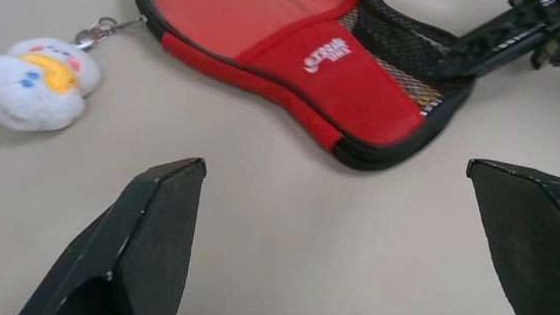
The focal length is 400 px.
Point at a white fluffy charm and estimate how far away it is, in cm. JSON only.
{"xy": [34, 87], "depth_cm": 22.6}
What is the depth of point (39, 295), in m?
0.057
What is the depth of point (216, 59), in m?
0.271
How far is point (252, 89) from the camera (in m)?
0.272
